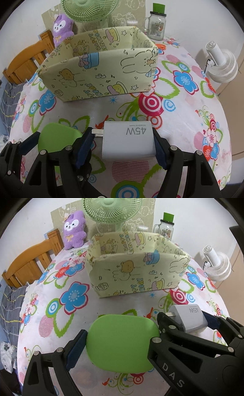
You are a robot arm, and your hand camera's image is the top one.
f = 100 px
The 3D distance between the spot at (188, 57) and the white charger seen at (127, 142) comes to fifteen inches.
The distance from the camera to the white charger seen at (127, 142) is four inches.
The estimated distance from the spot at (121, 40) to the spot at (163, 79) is six inches.
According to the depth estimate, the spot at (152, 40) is fourteen inches from the camera.
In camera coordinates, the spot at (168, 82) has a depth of eight inches.
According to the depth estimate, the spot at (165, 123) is six inches from the camera.
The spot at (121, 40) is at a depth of nine inches.
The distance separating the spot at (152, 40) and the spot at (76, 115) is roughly sixteen inches.
